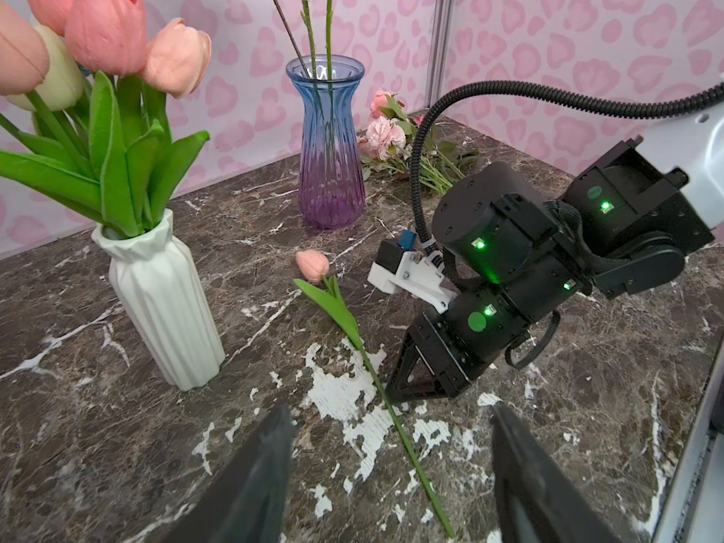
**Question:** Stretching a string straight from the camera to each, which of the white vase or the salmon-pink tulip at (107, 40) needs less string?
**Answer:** The salmon-pink tulip

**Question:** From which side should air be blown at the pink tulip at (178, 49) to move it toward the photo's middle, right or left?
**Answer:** Left

